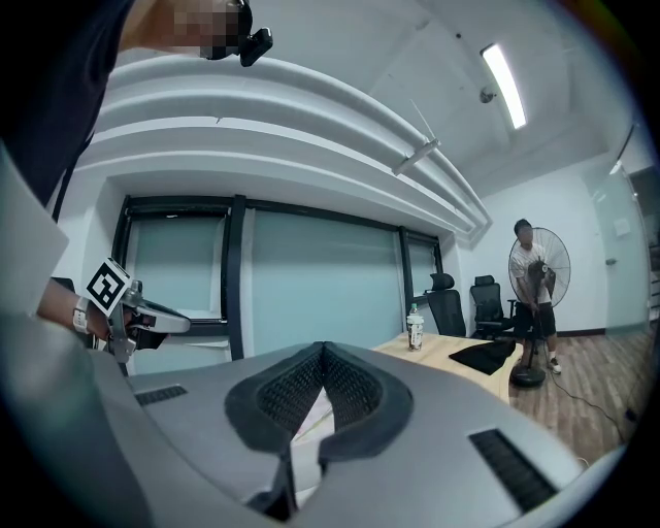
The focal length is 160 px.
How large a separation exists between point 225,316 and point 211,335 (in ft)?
0.53

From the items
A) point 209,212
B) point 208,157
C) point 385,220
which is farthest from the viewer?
point 385,220

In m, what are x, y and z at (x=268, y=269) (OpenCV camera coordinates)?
(-0.434, 0.033, 1.079)

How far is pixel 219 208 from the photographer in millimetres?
890

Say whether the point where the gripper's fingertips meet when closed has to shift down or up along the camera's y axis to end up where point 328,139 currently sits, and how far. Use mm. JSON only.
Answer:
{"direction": "up", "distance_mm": 805}

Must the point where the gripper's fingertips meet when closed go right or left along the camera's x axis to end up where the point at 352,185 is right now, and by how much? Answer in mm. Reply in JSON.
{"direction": "right", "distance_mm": 185}

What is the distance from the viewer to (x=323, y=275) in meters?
1.26

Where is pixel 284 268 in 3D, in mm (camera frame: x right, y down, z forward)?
(-333, 27, 1130)

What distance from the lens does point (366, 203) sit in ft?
3.92

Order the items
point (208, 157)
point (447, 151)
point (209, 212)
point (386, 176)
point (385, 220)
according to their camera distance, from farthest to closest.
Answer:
point (447, 151) → point (385, 220) → point (386, 176) → point (209, 212) → point (208, 157)

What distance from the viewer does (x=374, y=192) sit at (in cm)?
121.4

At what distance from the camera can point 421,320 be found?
72.9cm

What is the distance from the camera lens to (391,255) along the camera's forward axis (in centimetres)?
166.9

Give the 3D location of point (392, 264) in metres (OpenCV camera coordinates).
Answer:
(0.706, -0.006, 1.656)

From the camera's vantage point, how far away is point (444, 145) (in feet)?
5.89

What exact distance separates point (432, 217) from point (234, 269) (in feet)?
6.87

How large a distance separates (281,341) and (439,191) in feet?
6.52

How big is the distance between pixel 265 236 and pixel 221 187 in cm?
45.8

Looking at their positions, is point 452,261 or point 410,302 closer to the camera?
point 410,302

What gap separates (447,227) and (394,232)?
2.843ft

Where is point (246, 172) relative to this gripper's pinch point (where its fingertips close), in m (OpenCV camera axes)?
(-0.466, -0.587, 0.655)

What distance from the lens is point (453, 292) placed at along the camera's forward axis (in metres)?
1.38

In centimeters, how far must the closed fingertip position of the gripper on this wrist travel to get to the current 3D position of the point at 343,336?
130.2

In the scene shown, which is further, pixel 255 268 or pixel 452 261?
pixel 452 261

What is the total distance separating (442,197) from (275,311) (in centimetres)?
197.1

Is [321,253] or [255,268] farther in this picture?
[321,253]

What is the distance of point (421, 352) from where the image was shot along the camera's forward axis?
695 millimetres
